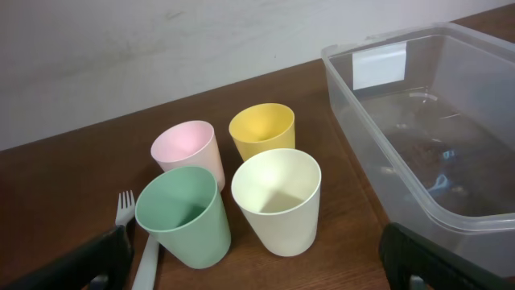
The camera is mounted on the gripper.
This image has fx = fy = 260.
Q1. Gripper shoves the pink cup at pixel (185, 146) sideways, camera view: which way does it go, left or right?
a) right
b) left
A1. b) left

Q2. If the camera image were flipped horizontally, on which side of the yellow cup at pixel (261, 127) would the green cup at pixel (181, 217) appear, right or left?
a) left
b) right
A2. b) right

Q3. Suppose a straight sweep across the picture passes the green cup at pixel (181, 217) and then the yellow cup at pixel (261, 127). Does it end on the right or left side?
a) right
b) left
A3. a) right

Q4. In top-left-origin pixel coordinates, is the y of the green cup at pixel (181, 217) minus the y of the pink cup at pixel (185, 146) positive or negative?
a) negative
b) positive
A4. b) positive

